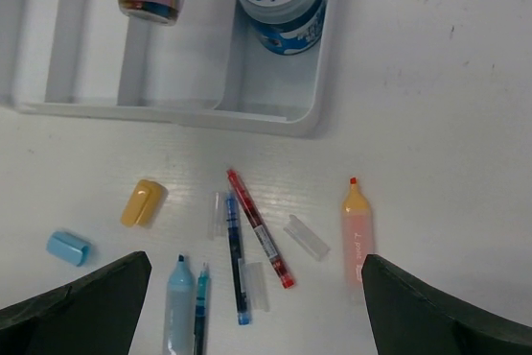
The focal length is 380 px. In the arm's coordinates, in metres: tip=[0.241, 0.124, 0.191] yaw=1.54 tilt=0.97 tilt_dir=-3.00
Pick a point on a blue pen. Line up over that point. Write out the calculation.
Blue pen: pixel (231, 202)
Where the gripper would land: (314, 252)
Offset right in the image ≈ -0.073 m
Offset up in the image ≈ 0.044 m
Image right, in the arm's axes = (cos(yaw), sin(yaw)) = (cos(1.54), sin(1.54)) = (0.031, 1.000)
Image up, in the arm's axes = (-sin(yaw), cos(yaw)) = (-1.000, 0.031)
Move = offset right · image right + offset up · image up = -0.073 · (0.031, 1.000) + 0.044 · (-1.000, 0.031) = (-0.046, -0.072) m
Goal = tip + move = (0.241, 0.124) + (-0.046, -0.072) = (0.195, 0.052) m
Distance to move = √((-0.046)² + (-0.072)²) = 0.085 m
Lined up to begin with (within 0.02 m)? 0.085 ≥ 0.02, so no
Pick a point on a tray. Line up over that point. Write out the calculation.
Tray: pixel (64, 54)
Where the gripper would land: (314, 252)
Offset right in the image ≈ -0.243 m
Offset up in the image ≈ 0.195 m
Image right, in the arm's axes = (cos(yaw), sin(yaw)) = (cos(1.54), sin(1.54)) = (0.031, 1.000)
Image up, in the arm's axes = (-sin(yaw), cos(yaw)) = (-1.000, 0.031)
Move = offset right · image right + offset up · image up = -0.243 · (0.031, 1.000) + 0.195 · (-1.000, 0.031) = (-0.203, -0.237) m
Goal = tip + move = (0.241, 0.124) + (-0.203, -0.237) = (0.038, -0.113) m
Distance to move = √((-0.203)² + (-0.237)²) = 0.312 m
Lined up to begin with (within 0.02 m)? 0.312 ≥ 0.02, so no
